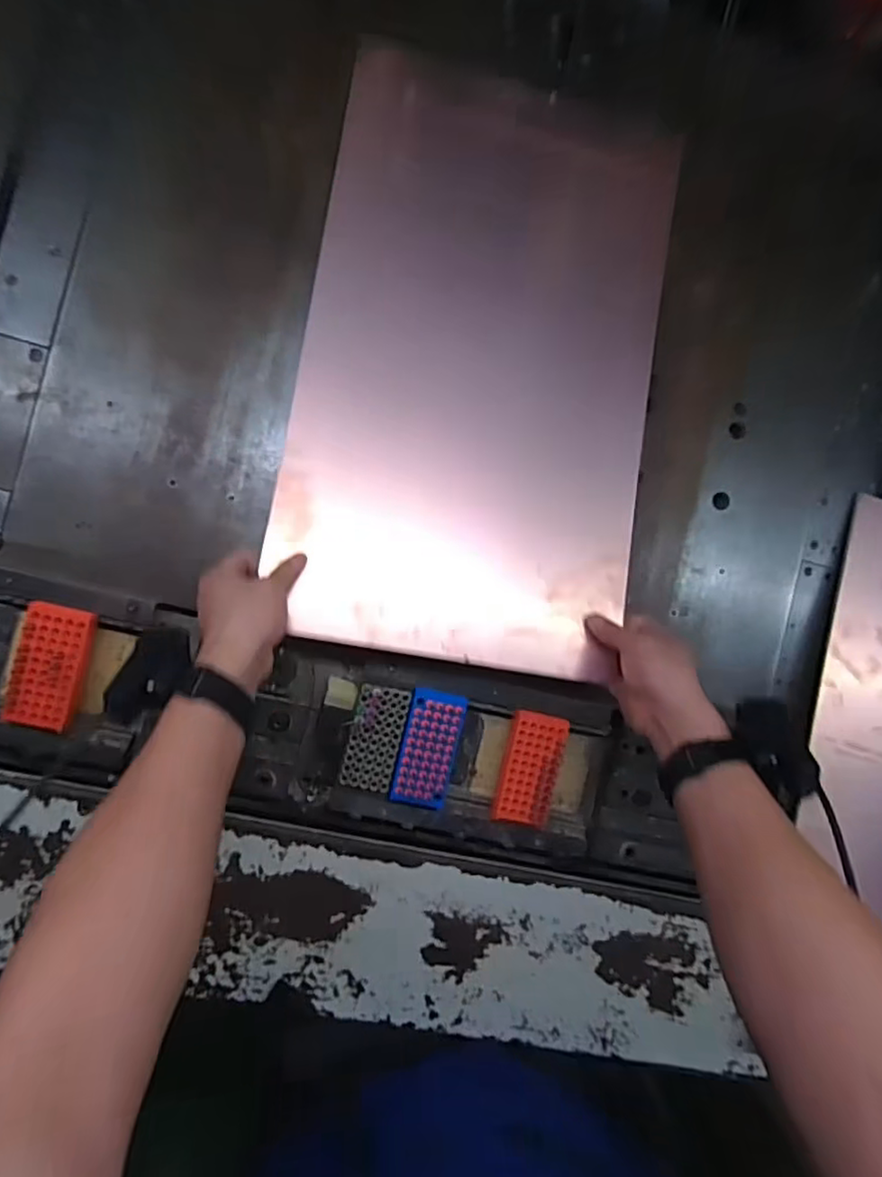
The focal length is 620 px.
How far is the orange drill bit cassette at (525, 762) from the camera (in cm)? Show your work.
Edges: (542, 713), (515, 825)
True size ~ 11.9 cm
Size in pixels = sqrt((542 - 515)**2 + (825 - 713)**2) = 115 px
Depth = focal length * true size / size in pixels = 620 * 11.9 / 115 = 64.2 cm
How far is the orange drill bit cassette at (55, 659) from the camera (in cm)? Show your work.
Edges: (62, 606), (35, 729)
True size ~ 11.8 cm
Size in pixels = sqrt((62 - 35)**2 + (729 - 606)**2) = 126 px
Depth = focal length * true size / size in pixels = 620 * 11.8 / 126 = 58.1 cm
